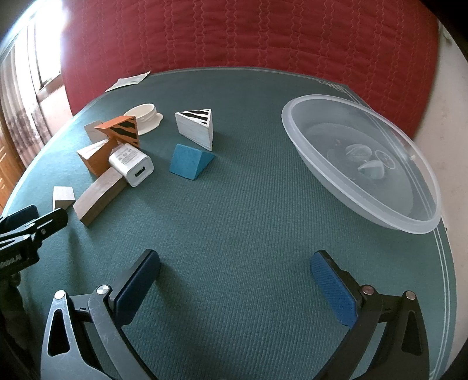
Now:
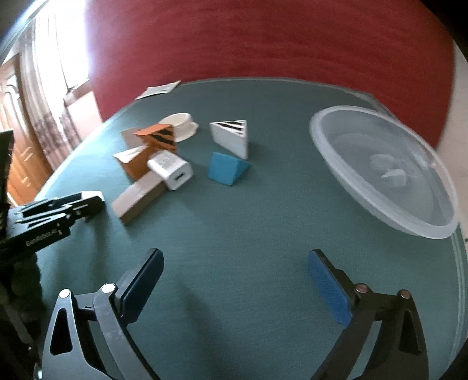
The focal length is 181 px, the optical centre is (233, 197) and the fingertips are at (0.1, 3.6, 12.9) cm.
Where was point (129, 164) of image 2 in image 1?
[90, 160]
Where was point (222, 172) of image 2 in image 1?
[185, 165]
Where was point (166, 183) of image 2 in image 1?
[126, 179]
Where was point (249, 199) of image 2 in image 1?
[212, 195]
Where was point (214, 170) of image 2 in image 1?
[176, 164]
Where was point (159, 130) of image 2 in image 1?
[120, 122]
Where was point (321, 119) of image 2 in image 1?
[293, 108]
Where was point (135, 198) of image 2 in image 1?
[95, 197]
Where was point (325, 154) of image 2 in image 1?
[298, 144]
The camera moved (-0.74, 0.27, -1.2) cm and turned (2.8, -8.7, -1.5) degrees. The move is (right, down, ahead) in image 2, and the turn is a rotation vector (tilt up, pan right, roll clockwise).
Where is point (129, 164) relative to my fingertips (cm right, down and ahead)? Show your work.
In image 1: (90, 160)
Lens distortion: too large to triangulate
Estimated depth ~ 17.5 cm
Right of the camera ~ -11.6 cm
Down from the camera ~ -3.7 cm
From the fingertips = (right, down, depth) - fingertips = (-11.6, -3.7, 17.5) - (0.1, 3.6, 12.9) = (-11.7, -7.3, 4.6) cm
Would the fingertips close on that exact spot? no
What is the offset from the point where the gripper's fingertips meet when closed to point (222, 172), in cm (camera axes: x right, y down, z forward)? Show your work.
In image 1: (185, 165)
Lens distortion: small
Without the rotation = (185, 165) rotated by (-2.8, 8.7, 1.5) degrees = (214, 174)
Parallax in x = 214 - 222 = -8 px, too small to triangulate
Estimated depth ~ 16.7 cm
Right of the camera = (x - centre x) * depth / focal length = (222 - 233) * 16.7 / 181 = -1.0 cm
Down from the camera = (y - centre y) * depth / focal length = (172 - 197) * 16.7 / 181 = -2.3 cm
From the fingertips = (right, down, depth) - fingertips = (-1.0, -2.3, 16.7) - (0.1, 3.6, 12.9) = (-1.1, -5.9, 3.8) cm
Would the fingertips close on that exact spot? no
